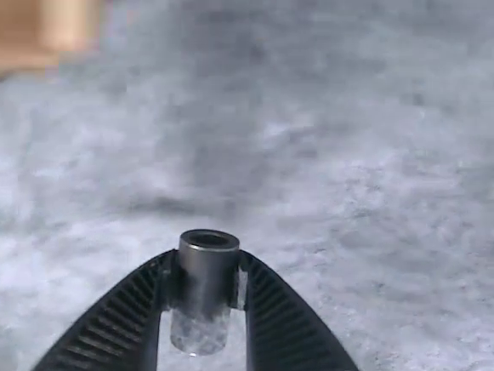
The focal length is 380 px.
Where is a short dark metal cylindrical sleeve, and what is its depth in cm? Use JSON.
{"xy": [207, 252], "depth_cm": 10.7}
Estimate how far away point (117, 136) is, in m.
0.125
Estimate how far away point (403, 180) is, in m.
0.142
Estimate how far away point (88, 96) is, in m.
0.116
